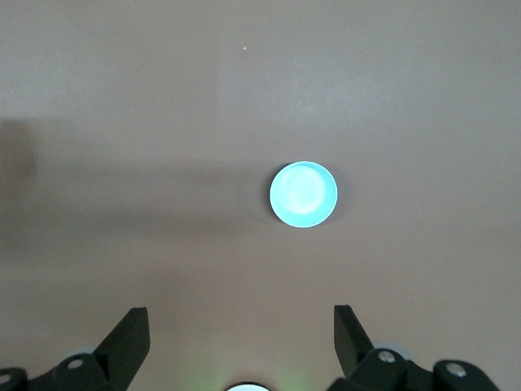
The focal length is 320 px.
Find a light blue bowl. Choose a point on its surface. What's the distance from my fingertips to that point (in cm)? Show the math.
Where the fingertips would meet: pixel (241, 311), depth: about 16.4 cm
Light blue bowl: pixel (303, 191), depth: about 58.8 cm
Ahead = object depth - fingertip depth = 58.8 - 16.4 = 42.4 cm
Right of the fingertips: about 8.6 cm
Down from the fingertips: about -6.9 cm
Distance = sqrt(ahead^2 + right^2 + down^2) = sqrt(42.4^2 + 8.6^2 + (-6.9)^2) = 43.8 cm
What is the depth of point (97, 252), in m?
0.62
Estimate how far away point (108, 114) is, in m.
0.57
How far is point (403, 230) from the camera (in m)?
0.61
